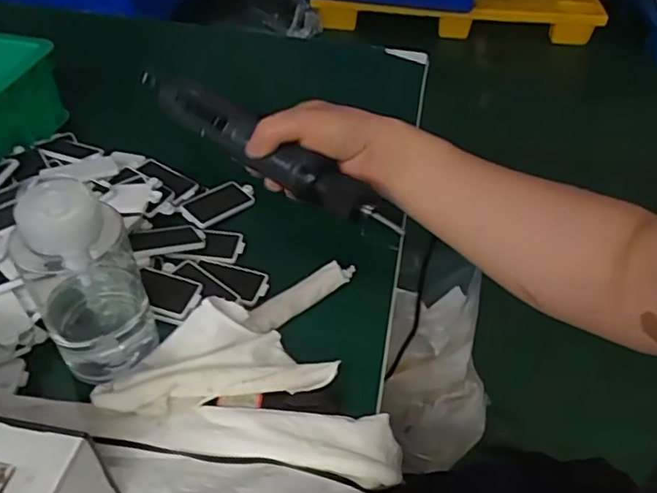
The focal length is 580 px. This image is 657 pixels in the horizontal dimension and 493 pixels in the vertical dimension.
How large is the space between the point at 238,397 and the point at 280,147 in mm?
193

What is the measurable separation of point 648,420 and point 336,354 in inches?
38.05

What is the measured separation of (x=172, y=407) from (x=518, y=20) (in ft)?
7.155

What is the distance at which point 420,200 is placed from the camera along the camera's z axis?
0.444 meters

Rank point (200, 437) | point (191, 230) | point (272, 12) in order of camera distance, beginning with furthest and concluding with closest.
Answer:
point (272, 12) > point (191, 230) > point (200, 437)

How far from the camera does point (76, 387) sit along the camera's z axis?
1.290 ft

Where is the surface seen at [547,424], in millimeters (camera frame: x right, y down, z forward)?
(440, 358, 1147)

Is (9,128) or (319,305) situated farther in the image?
(9,128)

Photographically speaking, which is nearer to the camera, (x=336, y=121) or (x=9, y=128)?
(x=336, y=121)

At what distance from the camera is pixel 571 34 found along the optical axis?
2.144 meters

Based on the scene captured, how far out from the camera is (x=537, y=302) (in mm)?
426

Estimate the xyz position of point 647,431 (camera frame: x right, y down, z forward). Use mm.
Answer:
(626, 362, 1111)

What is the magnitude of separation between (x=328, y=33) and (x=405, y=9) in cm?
29.1

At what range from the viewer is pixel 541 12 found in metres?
2.151

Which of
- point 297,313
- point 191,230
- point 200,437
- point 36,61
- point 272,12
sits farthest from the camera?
point 272,12

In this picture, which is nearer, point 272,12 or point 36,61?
point 36,61

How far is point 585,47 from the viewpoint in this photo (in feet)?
7.098

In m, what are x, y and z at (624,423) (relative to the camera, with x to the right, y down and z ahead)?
(0.583, 0.348, 1.119)

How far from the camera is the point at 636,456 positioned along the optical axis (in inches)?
44.00

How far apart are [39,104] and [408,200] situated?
0.362m

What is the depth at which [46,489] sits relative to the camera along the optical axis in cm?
30.1

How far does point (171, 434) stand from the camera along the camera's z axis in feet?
1.154

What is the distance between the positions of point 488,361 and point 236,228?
0.779 metres
